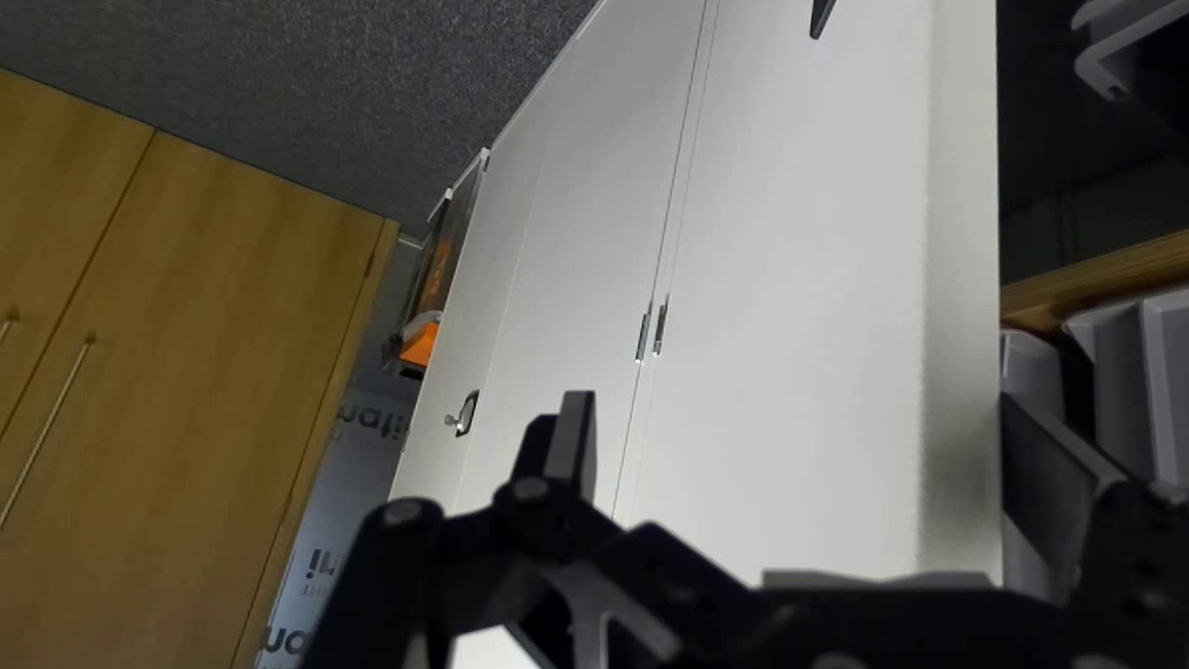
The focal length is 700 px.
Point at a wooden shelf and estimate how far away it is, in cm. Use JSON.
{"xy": [1178, 255], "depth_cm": 39.2}
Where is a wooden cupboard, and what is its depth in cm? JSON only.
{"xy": [194, 404], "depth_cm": 247.0}
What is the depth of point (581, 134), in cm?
139.4
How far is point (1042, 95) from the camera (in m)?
0.978
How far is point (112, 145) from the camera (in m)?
2.524
